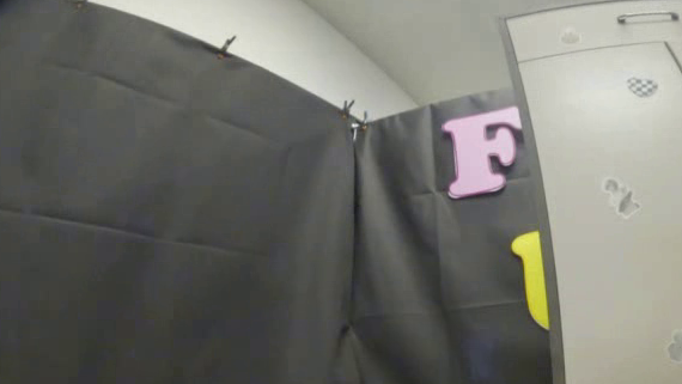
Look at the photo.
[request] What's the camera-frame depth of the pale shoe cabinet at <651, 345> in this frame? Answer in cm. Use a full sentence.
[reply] Looking through the camera, the pale shoe cabinet at <651, 345> is about 34.0cm away.
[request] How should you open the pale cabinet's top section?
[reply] Pull gently on its handle.
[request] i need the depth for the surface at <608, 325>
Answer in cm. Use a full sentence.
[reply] In camera coordinates, the surface at <608, 325> has a depth of 39.1cm.
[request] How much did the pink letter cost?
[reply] I can't tell its price from here.
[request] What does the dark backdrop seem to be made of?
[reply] It seems to be made of creased fabric.
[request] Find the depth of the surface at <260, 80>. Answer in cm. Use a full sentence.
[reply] The depth of the surface at <260, 80> is 134.4cm.
